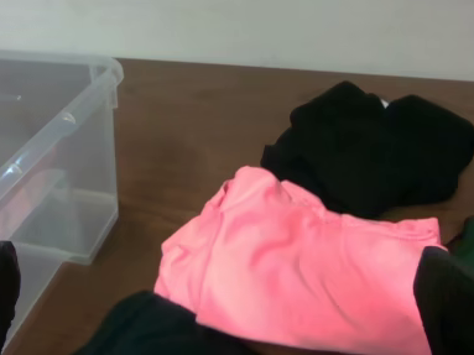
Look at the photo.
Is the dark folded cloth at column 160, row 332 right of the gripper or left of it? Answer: Confirmed: left.
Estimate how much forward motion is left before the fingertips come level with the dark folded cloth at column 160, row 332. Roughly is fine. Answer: Close to 0.09 m.
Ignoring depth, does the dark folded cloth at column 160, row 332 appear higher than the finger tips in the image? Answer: No.
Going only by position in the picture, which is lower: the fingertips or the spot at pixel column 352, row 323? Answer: In the picture, the spot at pixel column 352, row 323 appears lower than the fingertips.
